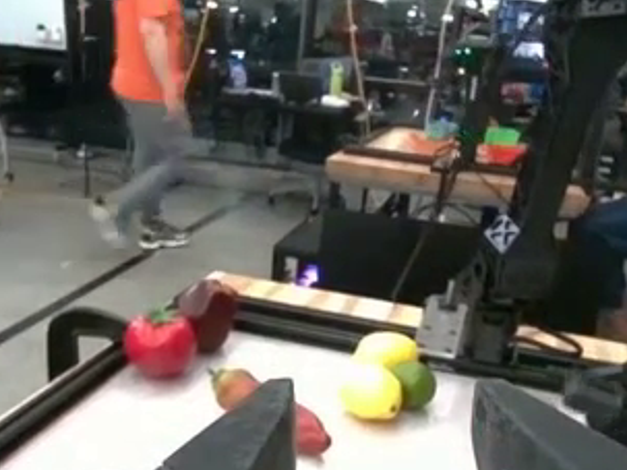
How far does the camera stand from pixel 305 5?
4542mm

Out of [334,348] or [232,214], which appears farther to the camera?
[232,214]

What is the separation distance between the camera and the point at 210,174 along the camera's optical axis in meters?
4.95

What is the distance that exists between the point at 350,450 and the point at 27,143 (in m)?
5.01

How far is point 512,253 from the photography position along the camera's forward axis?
0.66 meters

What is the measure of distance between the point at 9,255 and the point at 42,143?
6.504ft

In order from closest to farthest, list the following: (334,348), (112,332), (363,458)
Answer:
(363,458), (112,332), (334,348)

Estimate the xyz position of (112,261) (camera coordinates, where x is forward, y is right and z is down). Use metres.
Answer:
(3.273, -0.978, 0.137)

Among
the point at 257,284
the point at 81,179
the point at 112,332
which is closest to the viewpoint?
the point at 112,332

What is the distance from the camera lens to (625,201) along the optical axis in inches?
90.65

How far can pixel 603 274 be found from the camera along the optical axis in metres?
2.23

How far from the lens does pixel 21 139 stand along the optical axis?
5028mm

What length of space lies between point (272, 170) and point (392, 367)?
14.052 ft

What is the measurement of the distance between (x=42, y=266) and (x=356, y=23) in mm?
2620

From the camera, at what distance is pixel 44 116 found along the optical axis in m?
4.92

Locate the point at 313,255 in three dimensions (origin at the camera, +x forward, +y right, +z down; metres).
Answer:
(2.147, -0.001, 0.071)

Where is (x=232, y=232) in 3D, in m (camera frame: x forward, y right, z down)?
(3.854, -0.462, -0.003)

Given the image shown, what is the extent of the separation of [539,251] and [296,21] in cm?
420.0

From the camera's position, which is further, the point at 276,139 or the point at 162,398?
the point at 276,139

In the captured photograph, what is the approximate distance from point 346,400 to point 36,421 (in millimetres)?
274

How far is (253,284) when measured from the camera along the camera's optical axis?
3.001 feet

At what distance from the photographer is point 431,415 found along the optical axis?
2.100ft

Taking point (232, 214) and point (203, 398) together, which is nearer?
point (203, 398)
